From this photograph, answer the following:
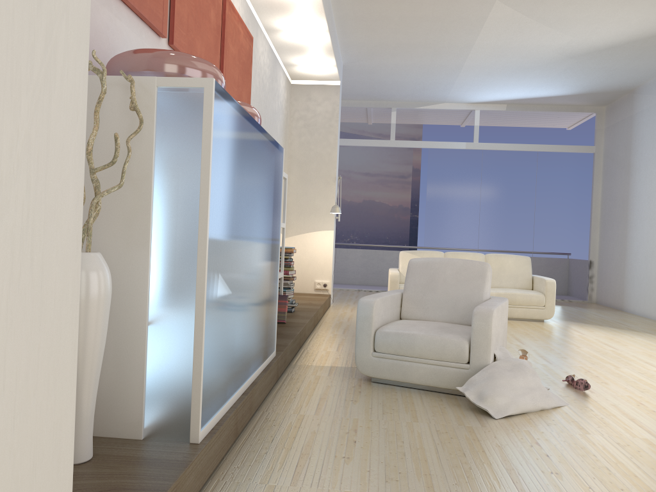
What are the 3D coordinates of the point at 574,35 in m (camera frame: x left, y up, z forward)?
(-3.01, 2.57, 6.95)

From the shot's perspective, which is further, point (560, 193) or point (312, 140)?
point (560, 193)

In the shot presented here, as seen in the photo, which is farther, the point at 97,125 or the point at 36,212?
the point at 97,125

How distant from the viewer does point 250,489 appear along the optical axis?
2.17 meters

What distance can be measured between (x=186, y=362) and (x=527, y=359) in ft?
10.5

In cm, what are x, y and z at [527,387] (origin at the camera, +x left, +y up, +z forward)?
(-120, -85, 343)

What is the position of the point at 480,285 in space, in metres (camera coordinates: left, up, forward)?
(-1.11, -0.29, 4.16)

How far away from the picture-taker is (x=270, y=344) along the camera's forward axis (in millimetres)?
3606

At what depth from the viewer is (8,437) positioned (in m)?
0.97

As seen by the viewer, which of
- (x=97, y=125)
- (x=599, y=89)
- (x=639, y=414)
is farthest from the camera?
(x=599, y=89)

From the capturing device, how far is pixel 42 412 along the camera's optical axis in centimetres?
107

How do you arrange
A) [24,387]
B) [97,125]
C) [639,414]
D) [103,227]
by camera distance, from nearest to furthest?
[24,387]
[97,125]
[103,227]
[639,414]

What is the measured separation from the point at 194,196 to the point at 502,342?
8.67ft

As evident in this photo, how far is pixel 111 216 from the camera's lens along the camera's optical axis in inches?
86.2

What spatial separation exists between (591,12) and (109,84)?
19.2 feet

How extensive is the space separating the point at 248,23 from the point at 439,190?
5.98 meters

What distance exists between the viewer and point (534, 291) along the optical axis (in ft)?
25.2

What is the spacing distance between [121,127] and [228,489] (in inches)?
56.8

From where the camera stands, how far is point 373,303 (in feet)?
12.7

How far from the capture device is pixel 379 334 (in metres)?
3.84

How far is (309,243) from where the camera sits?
8.22 m

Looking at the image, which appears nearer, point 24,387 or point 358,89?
point 24,387

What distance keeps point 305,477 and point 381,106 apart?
9.16 meters
